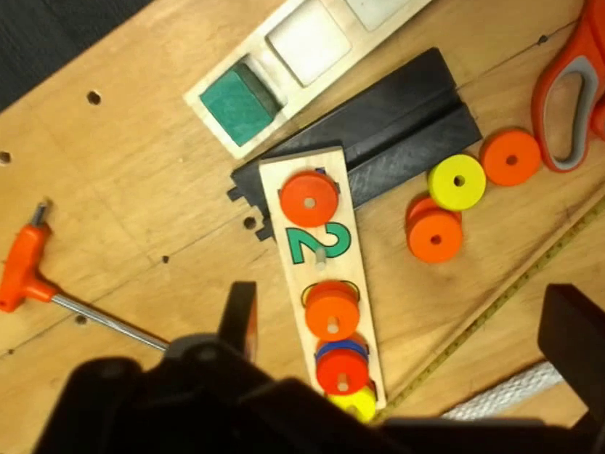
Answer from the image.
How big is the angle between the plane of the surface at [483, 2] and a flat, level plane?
0°
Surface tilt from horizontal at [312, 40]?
1°
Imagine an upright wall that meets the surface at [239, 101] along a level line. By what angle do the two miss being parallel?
89°
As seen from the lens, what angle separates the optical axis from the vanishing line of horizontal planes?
68°
